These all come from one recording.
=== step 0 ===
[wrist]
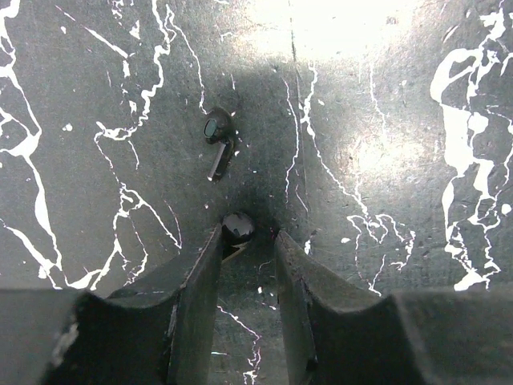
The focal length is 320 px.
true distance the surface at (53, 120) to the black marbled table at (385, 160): 14.7 centimetres
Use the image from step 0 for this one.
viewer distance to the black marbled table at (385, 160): 13.6 centimetres
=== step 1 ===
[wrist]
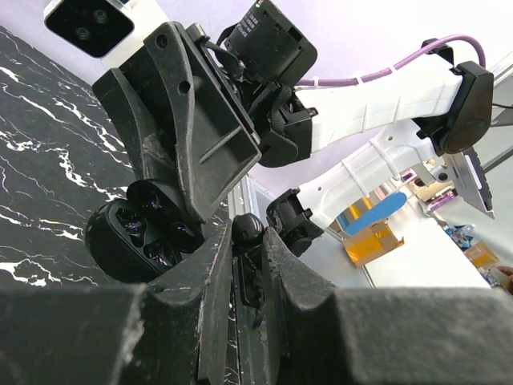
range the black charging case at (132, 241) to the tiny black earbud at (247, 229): 5.1 centimetres
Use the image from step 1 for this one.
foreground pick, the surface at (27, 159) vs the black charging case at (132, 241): the black charging case at (132, 241)
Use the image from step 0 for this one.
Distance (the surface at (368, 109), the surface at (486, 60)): 4.7 centimetres
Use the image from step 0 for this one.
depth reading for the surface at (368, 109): 12.9 centimetres
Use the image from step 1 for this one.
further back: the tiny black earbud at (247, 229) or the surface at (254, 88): the surface at (254, 88)
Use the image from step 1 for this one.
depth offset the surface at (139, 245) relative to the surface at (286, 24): -10.9 centimetres
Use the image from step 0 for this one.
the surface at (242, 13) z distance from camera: 11.9 centimetres
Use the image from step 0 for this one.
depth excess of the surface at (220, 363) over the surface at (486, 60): 6.2 centimetres
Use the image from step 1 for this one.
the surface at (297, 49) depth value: 26.7 centimetres
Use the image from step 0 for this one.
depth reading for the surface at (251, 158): 13.9 centimetres
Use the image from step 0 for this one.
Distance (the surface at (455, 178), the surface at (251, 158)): 9.0 centimetres
